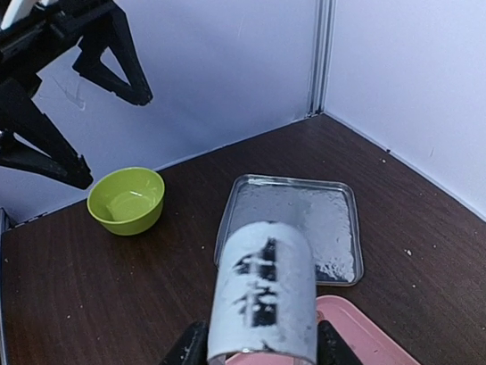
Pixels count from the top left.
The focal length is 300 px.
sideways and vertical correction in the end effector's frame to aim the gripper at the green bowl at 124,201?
Left by 19.9 cm; down by 12.3 cm.
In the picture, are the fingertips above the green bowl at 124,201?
No.
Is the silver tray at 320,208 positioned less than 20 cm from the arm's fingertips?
No.
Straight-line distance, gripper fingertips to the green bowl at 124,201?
Approx. 38.9 cm.
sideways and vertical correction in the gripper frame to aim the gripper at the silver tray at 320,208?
Right by 9.4 cm; down by 13.6 cm.
